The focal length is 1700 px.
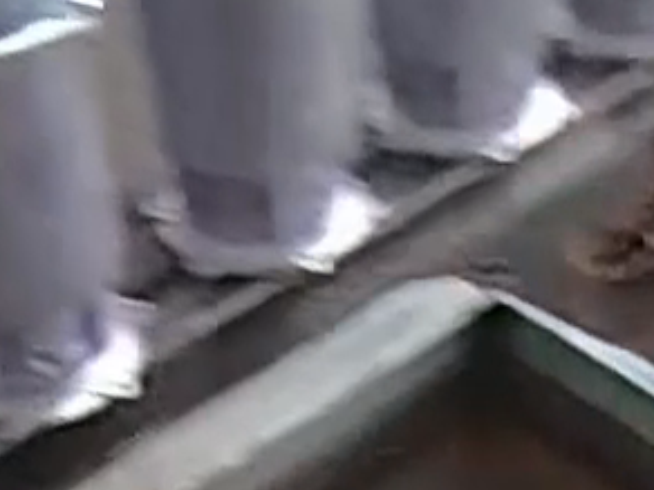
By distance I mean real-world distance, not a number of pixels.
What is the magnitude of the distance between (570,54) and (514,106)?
4.99 inches

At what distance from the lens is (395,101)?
1174mm

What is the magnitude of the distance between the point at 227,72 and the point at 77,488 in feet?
0.854

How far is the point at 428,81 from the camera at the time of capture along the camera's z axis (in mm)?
1125

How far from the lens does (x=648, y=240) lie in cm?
216.1

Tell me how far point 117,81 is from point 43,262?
145 millimetres

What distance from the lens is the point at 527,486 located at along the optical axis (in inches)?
40.40

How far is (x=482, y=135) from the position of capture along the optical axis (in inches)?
43.55

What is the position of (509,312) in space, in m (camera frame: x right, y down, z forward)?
(0.107, 0.039, 1.004)

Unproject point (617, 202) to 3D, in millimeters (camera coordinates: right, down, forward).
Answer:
(359, -53, 2113)

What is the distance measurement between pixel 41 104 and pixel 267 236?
0.286 m

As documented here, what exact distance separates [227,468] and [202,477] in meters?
0.014

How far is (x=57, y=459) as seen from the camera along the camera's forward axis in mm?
923

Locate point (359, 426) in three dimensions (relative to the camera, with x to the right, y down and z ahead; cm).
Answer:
(1.8, 10.4, 97.8)

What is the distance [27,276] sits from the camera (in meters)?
0.893

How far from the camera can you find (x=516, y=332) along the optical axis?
997mm

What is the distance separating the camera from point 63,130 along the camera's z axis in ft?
2.665
